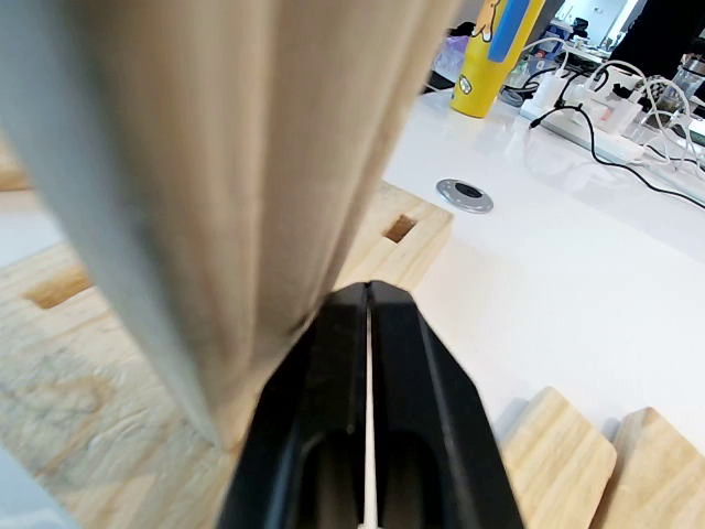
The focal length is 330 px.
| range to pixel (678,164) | 668 mm |
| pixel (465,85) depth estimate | 547 mm |
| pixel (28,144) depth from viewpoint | 43 mm |
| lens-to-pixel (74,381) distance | 108 mm |
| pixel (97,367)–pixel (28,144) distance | 95 mm |
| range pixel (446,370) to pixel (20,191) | 262 mm |
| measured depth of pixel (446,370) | 67 mm |
